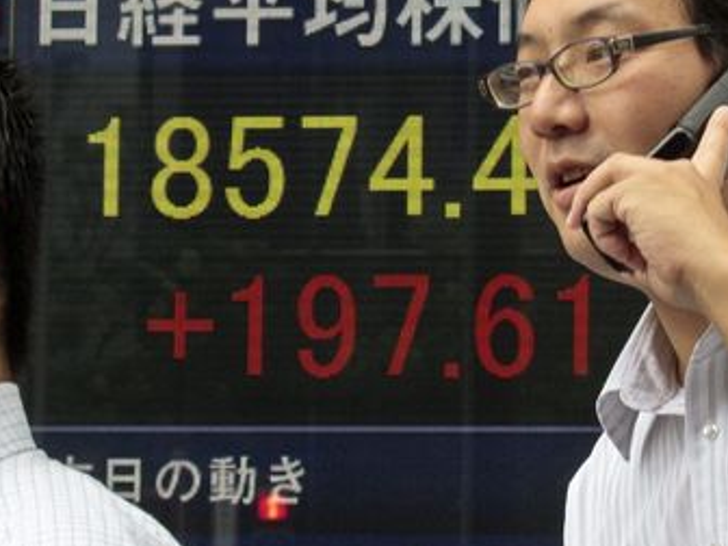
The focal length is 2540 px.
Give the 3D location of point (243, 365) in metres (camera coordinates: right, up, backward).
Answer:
(-0.25, -0.19, -5.23)

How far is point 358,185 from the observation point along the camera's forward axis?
5.23 meters

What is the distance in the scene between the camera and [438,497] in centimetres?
518

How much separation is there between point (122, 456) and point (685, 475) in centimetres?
250

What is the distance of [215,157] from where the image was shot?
5.26 metres

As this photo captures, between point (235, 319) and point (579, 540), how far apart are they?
2.23 metres

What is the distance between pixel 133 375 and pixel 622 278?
103 inches

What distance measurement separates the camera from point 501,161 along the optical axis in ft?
17.1

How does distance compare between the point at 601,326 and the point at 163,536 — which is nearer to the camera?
the point at 163,536

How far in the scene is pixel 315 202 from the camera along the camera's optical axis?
523 cm

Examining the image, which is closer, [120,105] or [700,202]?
[700,202]

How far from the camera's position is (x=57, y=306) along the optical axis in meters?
5.27

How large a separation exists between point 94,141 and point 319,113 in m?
0.48

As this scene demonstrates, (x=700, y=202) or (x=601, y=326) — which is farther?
(x=601, y=326)

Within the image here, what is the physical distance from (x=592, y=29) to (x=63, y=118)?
259 centimetres

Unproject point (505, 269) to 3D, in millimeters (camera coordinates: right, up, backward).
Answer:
(290, 7, -5196)

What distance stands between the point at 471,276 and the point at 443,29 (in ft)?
1.71

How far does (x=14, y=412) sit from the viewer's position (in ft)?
8.37

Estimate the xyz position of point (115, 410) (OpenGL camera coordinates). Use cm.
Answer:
(-51, -28, -524)

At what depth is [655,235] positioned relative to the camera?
258 cm

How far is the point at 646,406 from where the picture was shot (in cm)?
297
